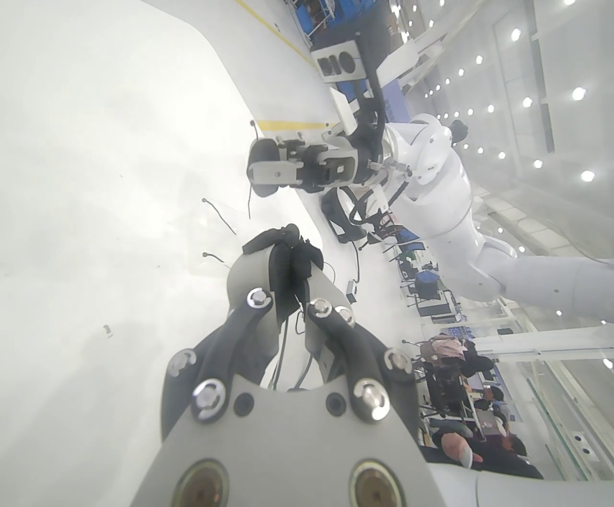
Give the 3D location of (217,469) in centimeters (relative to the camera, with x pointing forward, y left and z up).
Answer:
(4.7, 1.7, -4.7)

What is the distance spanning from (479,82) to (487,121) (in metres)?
0.793

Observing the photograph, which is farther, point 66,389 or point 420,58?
point 420,58

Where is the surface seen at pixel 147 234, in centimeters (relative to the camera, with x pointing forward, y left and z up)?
(25.3, 17.5, 2.1)

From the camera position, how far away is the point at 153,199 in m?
0.273

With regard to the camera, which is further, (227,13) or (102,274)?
(227,13)

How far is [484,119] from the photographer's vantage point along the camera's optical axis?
14.842 ft

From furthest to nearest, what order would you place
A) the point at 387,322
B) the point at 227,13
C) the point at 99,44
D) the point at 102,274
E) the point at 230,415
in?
1. the point at 387,322
2. the point at 227,13
3. the point at 99,44
4. the point at 102,274
5. the point at 230,415

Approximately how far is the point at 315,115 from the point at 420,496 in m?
4.114

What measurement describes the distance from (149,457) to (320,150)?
0.330 m

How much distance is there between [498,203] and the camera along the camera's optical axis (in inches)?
182.00

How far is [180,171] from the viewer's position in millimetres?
320

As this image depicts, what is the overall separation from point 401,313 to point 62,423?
13.829ft

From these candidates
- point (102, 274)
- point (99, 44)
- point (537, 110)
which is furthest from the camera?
point (537, 110)

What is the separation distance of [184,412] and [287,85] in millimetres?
3697

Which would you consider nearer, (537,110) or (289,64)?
(289,64)

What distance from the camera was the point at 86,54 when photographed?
264 millimetres

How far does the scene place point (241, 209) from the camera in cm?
40.4

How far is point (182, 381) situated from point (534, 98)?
625.0 centimetres

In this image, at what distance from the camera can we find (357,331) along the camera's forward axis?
81 millimetres

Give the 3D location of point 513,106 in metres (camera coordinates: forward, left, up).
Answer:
(4.067, -4.142, 2.761)

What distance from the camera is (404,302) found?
4093 millimetres

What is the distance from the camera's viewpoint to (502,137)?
4.365 meters
